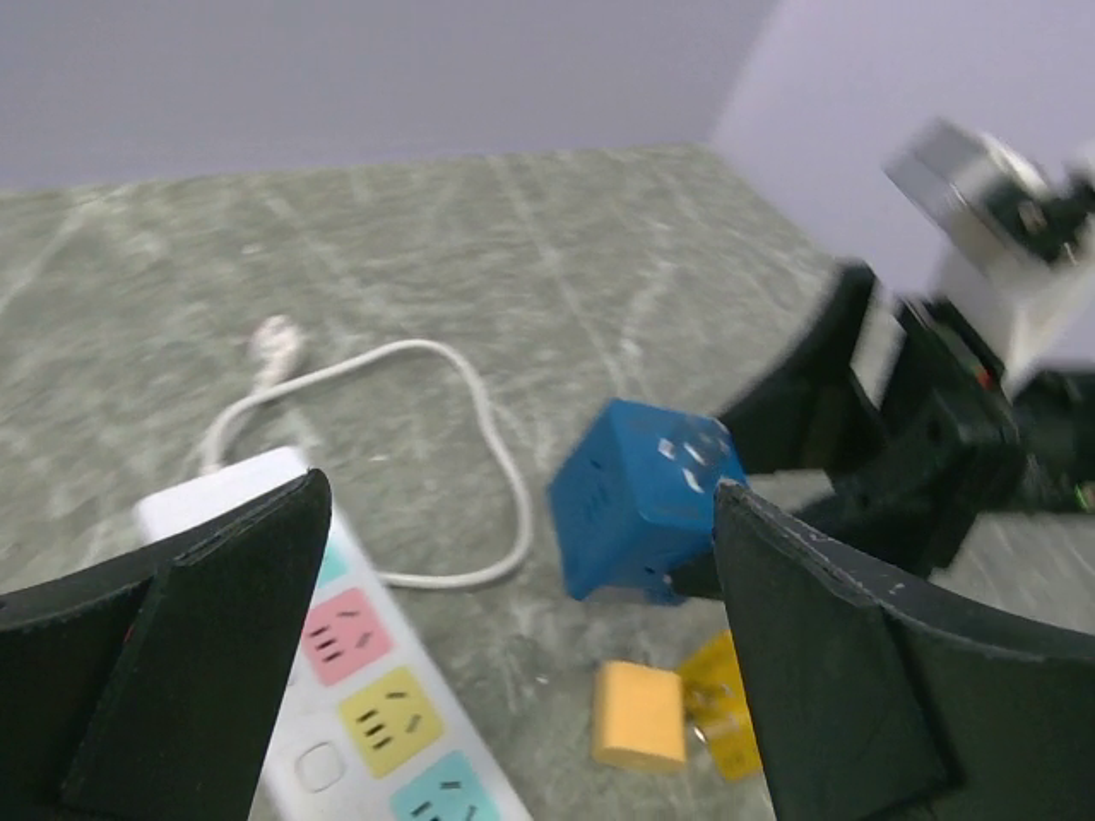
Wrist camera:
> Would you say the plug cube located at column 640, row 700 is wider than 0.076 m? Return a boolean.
false
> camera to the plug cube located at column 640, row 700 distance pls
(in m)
0.323 m
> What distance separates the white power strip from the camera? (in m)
0.269 m
